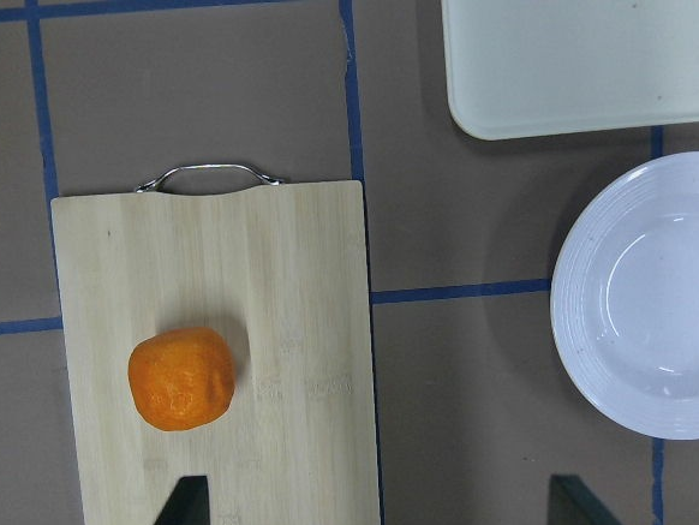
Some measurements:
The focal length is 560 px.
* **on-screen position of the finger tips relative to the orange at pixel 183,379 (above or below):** below
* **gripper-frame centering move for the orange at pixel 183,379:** 11.6 centimeters left / 2.9 centimeters down
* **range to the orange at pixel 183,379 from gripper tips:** 25.1 centimeters
